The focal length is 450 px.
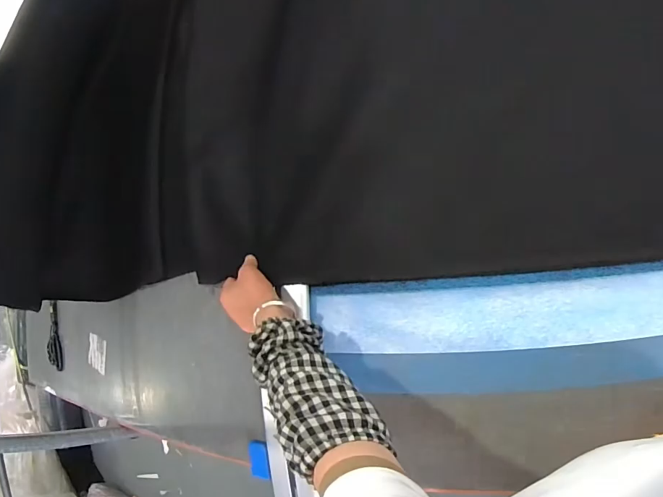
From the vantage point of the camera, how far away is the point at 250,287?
609 millimetres

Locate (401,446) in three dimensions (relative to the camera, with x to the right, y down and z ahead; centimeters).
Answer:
(7.8, 26.8, 55.9)

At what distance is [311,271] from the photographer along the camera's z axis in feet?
2.114

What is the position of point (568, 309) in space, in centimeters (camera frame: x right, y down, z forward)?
(28.2, 7.9, 48.2)

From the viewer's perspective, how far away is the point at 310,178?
67.0 cm

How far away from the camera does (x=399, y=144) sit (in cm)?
59.8

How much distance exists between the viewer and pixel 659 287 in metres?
0.426

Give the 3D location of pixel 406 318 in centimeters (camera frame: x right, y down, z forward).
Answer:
(9.6, 9.2, 57.5)

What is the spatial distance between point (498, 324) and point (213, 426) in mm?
531

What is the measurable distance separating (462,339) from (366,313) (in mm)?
137

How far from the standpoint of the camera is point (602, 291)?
46.2cm

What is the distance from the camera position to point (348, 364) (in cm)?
61.0

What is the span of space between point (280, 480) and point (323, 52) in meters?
0.668

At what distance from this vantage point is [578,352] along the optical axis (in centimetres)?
46.9

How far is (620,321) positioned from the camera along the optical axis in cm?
44.7
